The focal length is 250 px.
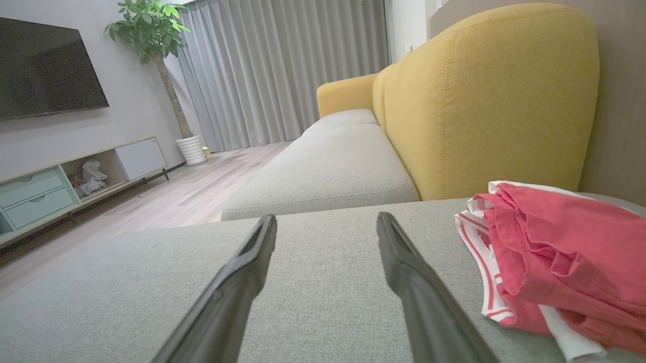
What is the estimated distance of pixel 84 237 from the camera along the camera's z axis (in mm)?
1641

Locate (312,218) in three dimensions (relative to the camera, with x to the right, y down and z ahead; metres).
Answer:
(-0.019, 0.029, 0.453)

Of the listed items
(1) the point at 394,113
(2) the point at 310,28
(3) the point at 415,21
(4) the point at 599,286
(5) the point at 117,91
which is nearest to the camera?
(4) the point at 599,286

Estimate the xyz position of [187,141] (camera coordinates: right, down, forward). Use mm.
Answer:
(-1805, -802, 3298)

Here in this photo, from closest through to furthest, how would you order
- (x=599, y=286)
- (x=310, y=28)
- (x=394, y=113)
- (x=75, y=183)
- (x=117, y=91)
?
1. (x=599, y=286)
2. (x=394, y=113)
3. (x=75, y=183)
4. (x=117, y=91)
5. (x=310, y=28)

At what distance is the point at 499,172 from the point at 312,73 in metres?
3.54

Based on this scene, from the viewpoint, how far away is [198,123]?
385.8 cm

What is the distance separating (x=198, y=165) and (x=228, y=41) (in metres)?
1.79

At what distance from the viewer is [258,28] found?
3343 mm

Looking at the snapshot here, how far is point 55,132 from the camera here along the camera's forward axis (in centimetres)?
199.8

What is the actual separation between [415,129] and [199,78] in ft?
13.12

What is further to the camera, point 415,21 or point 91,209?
point 91,209

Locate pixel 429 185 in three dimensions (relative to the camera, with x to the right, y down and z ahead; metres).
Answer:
(0.254, -0.040, 0.593)

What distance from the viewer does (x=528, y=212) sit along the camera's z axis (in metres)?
0.20

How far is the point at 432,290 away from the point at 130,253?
54.3 cm

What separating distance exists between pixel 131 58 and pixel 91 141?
123.1 centimetres

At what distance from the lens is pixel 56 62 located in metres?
1.98

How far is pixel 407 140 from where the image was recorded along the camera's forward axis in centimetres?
77.1

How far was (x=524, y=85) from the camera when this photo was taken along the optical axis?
1.417ft

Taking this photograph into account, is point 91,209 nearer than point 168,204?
No

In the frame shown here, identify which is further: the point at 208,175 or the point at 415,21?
the point at 208,175

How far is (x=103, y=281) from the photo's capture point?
37.2 centimetres

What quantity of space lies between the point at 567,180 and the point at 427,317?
640mm
